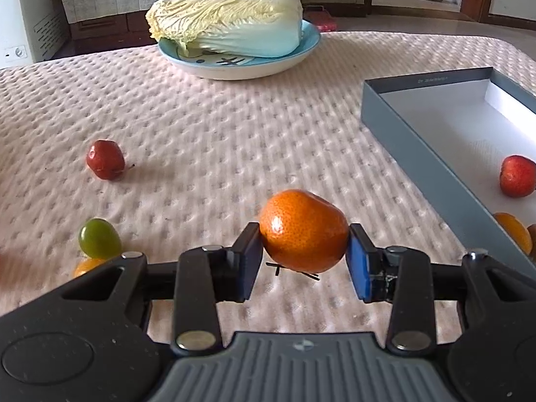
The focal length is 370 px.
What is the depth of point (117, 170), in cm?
25.8
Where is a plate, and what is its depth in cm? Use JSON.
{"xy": [257, 68], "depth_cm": 37.9}
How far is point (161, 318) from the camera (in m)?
0.177
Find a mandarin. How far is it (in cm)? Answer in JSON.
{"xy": [304, 231], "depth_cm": 13.1}
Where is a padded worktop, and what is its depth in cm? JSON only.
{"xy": [208, 114], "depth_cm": 34.5}
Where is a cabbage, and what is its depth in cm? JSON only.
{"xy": [228, 22], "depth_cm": 39.8}
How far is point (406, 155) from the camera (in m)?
0.279
